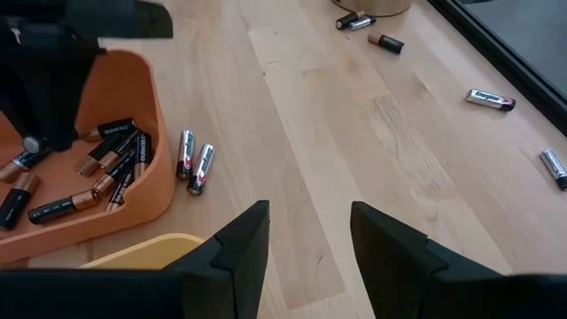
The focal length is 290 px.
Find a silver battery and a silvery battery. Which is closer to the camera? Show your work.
Silver battery: at (183, 172), depth ≈ 26.4 cm
Silvery battery: at (487, 98), depth ≈ 33.2 cm
Compare the depths: 26.4 < 33.2
Answer: silver battery
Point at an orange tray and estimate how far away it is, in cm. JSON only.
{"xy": [119, 92], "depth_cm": 27.2}
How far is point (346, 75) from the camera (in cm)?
35.8
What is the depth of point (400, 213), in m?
0.26
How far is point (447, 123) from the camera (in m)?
0.32
